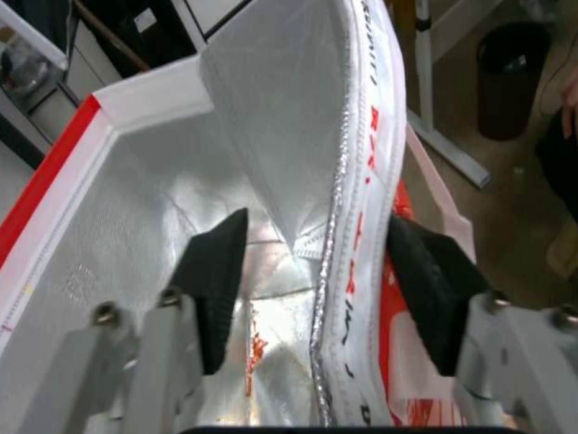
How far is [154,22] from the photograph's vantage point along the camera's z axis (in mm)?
2196

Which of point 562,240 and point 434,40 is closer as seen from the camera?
point 562,240

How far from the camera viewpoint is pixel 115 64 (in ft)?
7.293

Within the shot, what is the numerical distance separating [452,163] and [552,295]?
0.487m

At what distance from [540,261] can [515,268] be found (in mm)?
72

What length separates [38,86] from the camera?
1.296m

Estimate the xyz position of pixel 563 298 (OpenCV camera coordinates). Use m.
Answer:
(0.815, 0.180, 0.883)

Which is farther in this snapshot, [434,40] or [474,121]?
[474,121]

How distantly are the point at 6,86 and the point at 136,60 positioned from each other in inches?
42.14

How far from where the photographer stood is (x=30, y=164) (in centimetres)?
104.5

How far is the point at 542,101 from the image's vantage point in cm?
120.8

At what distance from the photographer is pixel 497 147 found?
121.0 centimetres

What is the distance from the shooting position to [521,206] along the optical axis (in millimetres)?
1065

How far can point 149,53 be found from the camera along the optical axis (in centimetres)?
228.6

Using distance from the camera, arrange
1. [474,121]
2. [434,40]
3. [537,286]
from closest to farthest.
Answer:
[537,286], [434,40], [474,121]

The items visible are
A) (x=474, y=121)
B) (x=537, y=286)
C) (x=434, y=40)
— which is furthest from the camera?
(x=474, y=121)

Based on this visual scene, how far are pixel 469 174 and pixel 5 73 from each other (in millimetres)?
1925

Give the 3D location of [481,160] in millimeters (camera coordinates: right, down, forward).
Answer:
(778, -170, 1210)

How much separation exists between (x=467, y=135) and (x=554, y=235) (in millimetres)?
450

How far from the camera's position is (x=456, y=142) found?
129.1 centimetres

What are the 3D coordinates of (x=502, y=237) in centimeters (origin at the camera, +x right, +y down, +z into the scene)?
(74.5, 5.5, 104.1)

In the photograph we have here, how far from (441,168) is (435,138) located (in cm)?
11.9
